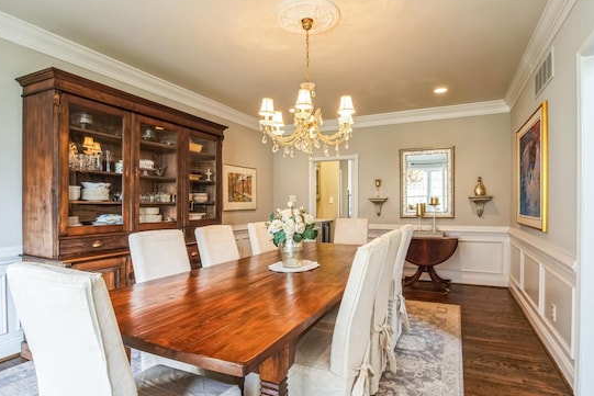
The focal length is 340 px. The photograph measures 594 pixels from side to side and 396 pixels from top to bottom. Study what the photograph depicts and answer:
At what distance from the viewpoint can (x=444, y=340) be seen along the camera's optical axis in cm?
283

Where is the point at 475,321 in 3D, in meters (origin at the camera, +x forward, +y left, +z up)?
(3.30, -1.76, -1.22)

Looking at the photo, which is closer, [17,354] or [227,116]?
[17,354]

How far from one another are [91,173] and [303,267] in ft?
6.42

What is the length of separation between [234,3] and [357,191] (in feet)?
12.0

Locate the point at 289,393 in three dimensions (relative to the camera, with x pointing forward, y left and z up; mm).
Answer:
(1577, 35, -912)

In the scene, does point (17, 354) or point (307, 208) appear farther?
point (307, 208)

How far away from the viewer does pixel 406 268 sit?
5.15 metres

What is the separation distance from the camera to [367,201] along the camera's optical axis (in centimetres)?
542

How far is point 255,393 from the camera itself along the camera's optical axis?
1.54 metres

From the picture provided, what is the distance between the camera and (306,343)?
1.77 meters

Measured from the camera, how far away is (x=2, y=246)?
2.60m

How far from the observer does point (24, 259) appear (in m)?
2.68

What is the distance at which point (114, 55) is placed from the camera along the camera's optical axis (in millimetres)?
3204

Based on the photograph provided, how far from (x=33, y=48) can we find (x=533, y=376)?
448 centimetres

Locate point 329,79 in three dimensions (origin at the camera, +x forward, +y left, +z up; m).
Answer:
(3.73, -0.36, 1.30)

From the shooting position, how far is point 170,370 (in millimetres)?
1489

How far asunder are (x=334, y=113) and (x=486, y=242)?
2.86m

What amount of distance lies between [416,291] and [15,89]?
4.70m

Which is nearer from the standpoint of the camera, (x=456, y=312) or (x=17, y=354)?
(x=17, y=354)

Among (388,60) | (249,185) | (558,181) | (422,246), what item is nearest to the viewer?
(558,181)

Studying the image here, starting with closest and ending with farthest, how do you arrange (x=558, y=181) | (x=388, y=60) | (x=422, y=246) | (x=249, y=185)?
(x=558, y=181) < (x=388, y=60) < (x=422, y=246) < (x=249, y=185)

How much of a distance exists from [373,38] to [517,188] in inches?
99.0
